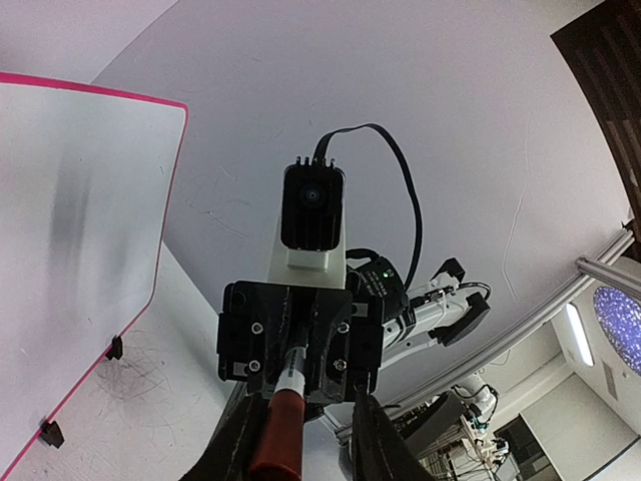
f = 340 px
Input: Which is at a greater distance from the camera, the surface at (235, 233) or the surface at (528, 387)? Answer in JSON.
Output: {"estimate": "surface at (528, 387)"}
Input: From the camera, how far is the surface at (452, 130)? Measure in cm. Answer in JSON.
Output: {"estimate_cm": 61.5}
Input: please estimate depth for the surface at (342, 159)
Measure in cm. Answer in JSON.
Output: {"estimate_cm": 64.2}
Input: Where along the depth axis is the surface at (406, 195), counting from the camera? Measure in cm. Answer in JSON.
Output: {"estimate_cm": 64.4}
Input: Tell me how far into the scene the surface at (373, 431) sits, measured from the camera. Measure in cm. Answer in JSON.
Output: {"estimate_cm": 7.2}
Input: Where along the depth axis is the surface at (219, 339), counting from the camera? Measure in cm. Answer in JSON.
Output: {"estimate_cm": 19.9}
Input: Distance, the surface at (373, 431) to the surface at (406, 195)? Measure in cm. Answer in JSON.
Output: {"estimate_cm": 60.9}
